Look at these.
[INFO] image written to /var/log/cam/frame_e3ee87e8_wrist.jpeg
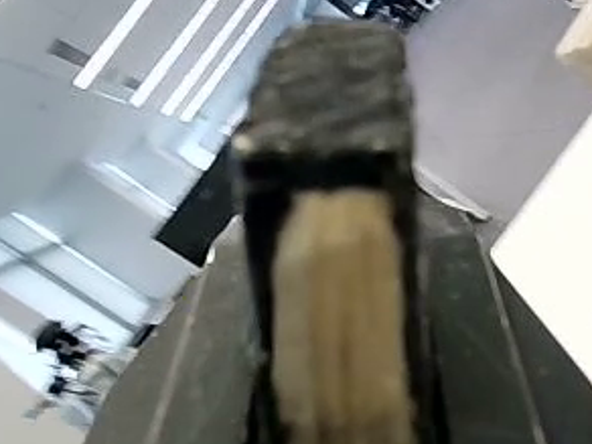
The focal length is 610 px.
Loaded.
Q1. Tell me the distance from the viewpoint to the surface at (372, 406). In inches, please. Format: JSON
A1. {"answer_in": 2.4}

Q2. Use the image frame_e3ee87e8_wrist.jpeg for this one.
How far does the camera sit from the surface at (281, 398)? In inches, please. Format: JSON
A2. {"answer_in": 2.4}

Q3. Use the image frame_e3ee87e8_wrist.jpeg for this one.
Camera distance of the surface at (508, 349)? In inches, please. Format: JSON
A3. {"answer_in": 2.6}

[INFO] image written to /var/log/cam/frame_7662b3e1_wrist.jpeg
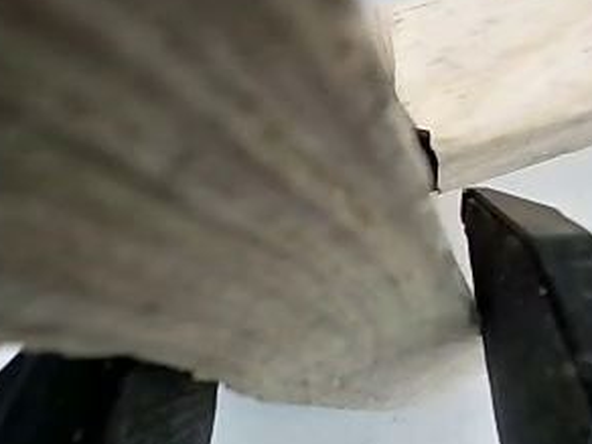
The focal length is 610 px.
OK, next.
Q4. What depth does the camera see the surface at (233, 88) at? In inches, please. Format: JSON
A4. {"answer_in": 2.0}

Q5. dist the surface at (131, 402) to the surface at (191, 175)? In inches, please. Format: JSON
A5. {"answer_in": 1.0}

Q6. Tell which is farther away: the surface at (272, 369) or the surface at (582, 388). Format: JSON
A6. {"answer": "surface at (272, 369)"}

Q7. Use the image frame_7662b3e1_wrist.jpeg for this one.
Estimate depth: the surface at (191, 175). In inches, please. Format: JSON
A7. {"answer_in": 2.2}

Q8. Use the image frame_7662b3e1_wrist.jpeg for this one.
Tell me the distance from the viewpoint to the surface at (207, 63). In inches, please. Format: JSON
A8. {"answer_in": 1.9}

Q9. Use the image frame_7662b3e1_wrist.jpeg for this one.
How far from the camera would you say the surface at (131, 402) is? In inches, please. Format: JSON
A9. {"answer_in": 2.6}

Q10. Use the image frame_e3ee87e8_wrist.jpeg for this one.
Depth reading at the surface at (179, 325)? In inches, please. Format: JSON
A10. {"answer_in": 2.9}

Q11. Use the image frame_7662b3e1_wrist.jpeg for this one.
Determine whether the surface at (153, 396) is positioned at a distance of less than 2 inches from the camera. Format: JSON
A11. {"answer": false}

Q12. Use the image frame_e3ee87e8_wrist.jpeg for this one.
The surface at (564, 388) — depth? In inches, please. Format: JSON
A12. {"answer_in": 2.5}

